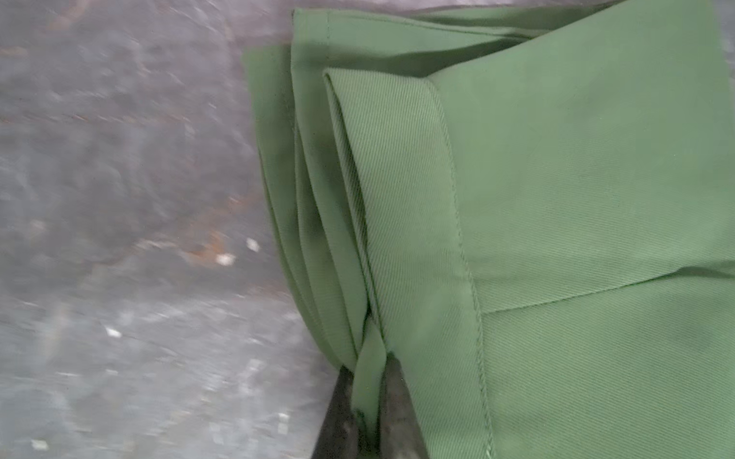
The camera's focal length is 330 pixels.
[INFO] camera depth of the spot at pixel <105, 421>: 15.6cm.
[INFO] the spot at pixel <207, 173> camera range: 15.7cm.
[INFO] extra camera distance the spot at pixel <44, 389> compared to the spot at pixel <651, 419>: 2.3cm.
[INFO] the spot at pixel <613, 411> z-depth: 13.1cm.
